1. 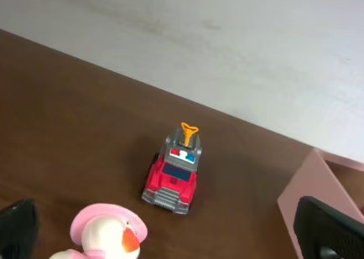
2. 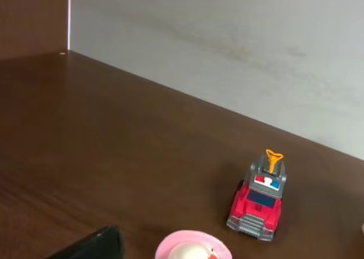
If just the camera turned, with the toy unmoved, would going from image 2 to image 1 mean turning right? yes
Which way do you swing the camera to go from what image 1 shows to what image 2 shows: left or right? left
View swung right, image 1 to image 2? no
